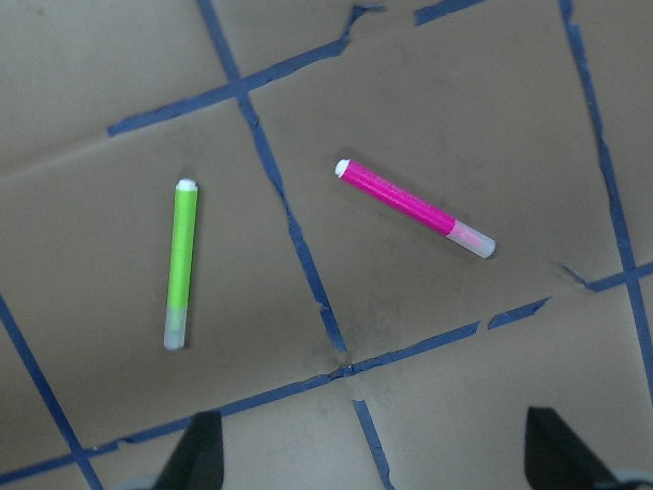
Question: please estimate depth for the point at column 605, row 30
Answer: Around 346 mm.

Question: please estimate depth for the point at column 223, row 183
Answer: Around 372 mm.

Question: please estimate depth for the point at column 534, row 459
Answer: Around 139 mm.

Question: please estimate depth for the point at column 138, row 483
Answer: Around 430 mm.

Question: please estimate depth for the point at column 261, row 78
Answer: Around 355 mm.

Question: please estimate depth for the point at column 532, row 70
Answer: Around 352 mm.

